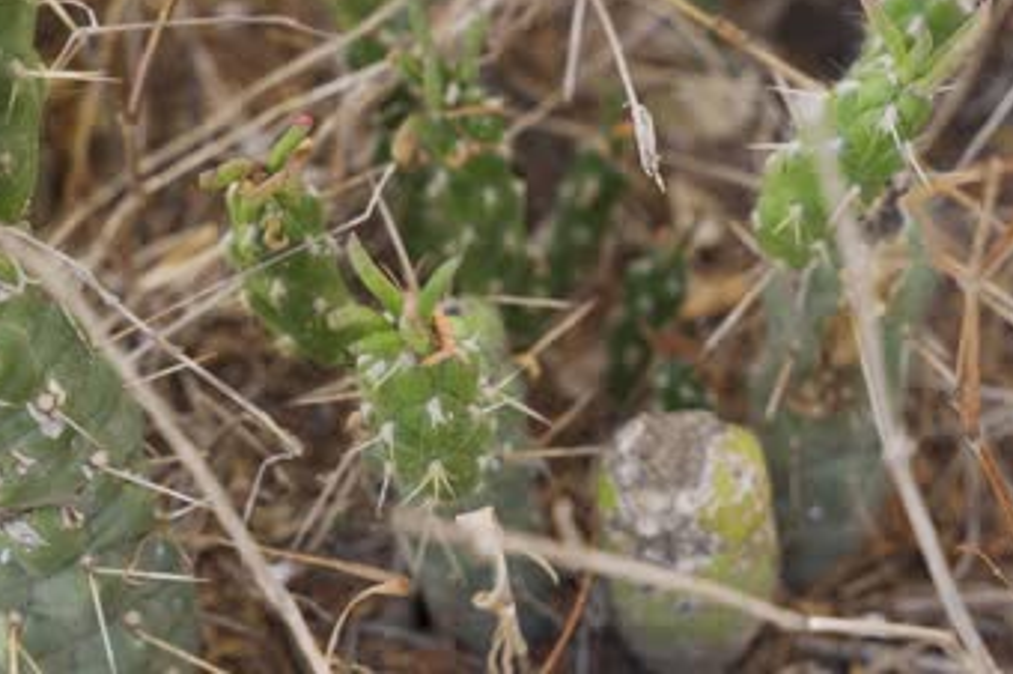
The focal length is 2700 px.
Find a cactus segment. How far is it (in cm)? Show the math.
Pixel: (826, 410)
Edge pixels: (799, 591), (886, 246)
Size in pixels = √((886 − 799)² + (591 − 246)²) = 356 px
Physical size ≈ 8.0 cm
Distance from the camera = focal length × physical size / size in pixels = 2700 × 8.0 / 356 = 60.7 cm
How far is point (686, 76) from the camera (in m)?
0.767
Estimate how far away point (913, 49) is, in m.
0.525
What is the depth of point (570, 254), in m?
0.667
